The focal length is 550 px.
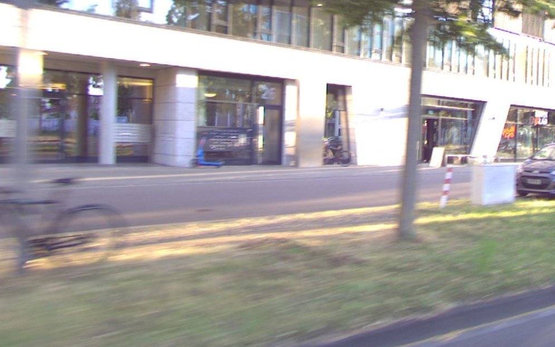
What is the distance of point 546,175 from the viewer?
1373 centimetres

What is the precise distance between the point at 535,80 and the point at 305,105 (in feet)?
62.5

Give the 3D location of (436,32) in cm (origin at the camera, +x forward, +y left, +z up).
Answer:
(864, -257, 220)

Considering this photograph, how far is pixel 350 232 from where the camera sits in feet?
25.1

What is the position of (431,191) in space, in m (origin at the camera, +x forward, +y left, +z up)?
(15.16, -4.34, -0.50)

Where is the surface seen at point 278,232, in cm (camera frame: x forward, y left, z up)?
(766, -3, -78)

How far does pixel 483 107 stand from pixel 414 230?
82.1 ft

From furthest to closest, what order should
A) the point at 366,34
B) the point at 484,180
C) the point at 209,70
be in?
the point at 209,70, the point at 484,180, the point at 366,34

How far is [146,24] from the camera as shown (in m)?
18.8

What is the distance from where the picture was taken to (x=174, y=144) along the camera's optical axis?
19983mm

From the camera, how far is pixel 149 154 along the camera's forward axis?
21132mm

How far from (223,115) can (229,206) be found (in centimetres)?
1598

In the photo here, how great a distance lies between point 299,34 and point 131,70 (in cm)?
672

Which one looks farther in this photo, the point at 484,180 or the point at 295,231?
the point at 484,180

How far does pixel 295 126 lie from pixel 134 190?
9.52 metres

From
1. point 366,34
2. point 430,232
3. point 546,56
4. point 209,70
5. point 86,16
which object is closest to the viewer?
point 430,232

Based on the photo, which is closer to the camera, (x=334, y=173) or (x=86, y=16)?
(x=86, y=16)

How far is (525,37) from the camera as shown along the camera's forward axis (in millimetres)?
31763

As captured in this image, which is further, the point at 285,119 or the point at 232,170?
the point at 285,119

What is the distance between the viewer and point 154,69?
21159mm

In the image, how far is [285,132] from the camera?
73.8ft

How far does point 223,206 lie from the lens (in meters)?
11.3

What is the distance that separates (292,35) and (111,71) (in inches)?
286
